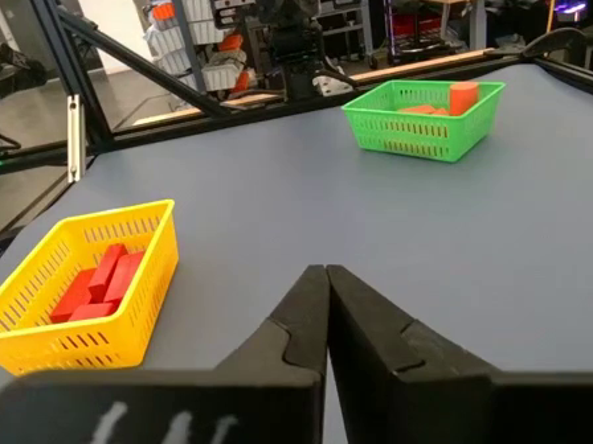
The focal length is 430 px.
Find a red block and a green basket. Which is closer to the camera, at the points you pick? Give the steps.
Red block: pixel (99, 280), depth ≈ 33.1 cm
Green basket: pixel (437, 138), depth ≈ 43.7 cm
Comparison: 33.1 < 43.7
Closer: red block
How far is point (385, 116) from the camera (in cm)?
46.6
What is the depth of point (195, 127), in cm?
71.8
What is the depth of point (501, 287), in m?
0.281
